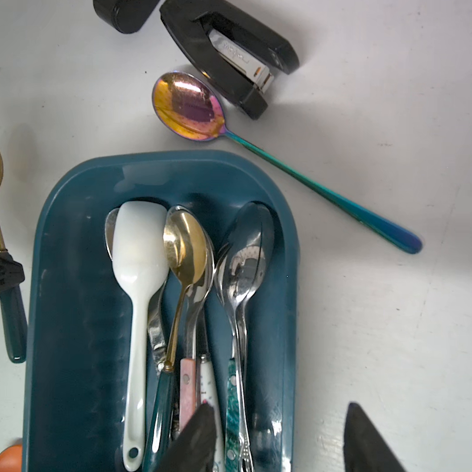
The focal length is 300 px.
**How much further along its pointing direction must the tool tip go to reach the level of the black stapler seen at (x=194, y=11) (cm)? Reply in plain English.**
Along the tool axis, the black stapler seen at (x=194, y=11) sits beyond the tool tip by 18.2 cm.

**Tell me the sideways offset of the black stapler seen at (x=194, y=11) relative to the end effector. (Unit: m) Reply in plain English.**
The lateral move that lines the hand up with the black stapler seen at (x=194, y=11) is 0.052 m left.

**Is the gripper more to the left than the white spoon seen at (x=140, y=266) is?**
no

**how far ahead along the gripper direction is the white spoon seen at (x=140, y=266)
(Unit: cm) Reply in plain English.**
The approach depth from the fingertips to the white spoon seen at (x=140, y=266) is about 11.9 cm.

